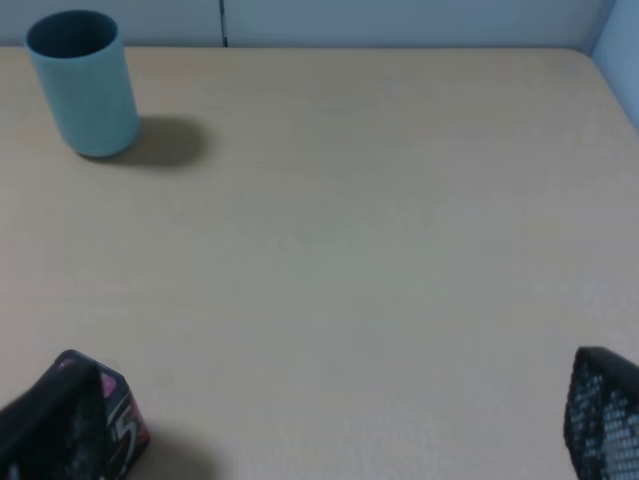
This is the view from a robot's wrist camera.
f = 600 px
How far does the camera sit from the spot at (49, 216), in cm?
Roughly 50 centimeters.

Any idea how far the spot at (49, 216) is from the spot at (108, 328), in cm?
Roughly 13 centimeters.

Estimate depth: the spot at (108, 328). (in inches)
Roughly 17 inches.

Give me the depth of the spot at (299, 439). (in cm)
Roughly 38 centimeters.

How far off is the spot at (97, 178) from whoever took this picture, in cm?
Roughly 53 centimeters.

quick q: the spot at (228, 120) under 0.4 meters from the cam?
No.

